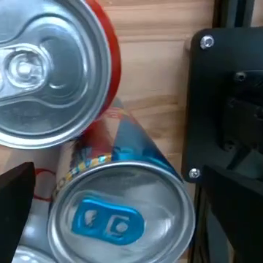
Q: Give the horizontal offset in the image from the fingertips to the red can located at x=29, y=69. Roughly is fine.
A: left by 3 cm
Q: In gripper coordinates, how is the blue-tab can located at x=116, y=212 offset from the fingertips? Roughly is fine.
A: left by 1 cm; down by 0 cm; back by 3 cm
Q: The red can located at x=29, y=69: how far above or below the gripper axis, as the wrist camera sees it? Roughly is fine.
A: up by 5 cm
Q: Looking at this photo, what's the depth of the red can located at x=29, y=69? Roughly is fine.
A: 8 cm
